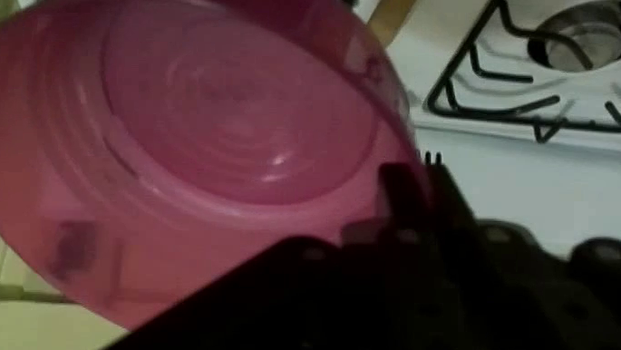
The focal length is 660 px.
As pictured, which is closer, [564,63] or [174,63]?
[174,63]

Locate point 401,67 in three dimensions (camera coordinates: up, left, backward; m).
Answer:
(0.093, -0.078, -0.570)

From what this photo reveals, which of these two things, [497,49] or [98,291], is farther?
[497,49]

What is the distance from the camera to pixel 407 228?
13.2 cm

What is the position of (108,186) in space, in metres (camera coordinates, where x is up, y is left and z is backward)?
(-0.003, 0.063, -0.207)

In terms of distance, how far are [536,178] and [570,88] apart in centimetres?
11.0

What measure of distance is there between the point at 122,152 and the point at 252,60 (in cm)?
5.3

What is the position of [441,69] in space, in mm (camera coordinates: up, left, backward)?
(91, -113, -572)

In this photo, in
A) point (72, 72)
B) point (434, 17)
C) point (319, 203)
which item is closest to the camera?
point (72, 72)

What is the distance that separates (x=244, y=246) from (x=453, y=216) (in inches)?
3.71

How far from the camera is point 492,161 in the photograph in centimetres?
67.5

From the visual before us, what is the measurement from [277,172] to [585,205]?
1.836 feet

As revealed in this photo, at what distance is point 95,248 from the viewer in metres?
0.206

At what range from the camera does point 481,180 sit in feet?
2.204

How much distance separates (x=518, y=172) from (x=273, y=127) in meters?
0.526

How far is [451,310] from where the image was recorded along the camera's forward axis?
10.0cm

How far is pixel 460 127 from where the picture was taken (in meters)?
0.666

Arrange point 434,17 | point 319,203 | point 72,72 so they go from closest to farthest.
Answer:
1. point 72,72
2. point 319,203
3. point 434,17

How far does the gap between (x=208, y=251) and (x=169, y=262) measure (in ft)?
0.042

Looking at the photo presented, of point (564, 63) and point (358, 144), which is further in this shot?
point (564, 63)

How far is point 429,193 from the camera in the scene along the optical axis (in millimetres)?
153

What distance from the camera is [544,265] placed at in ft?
0.400

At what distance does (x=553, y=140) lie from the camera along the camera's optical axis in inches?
27.37
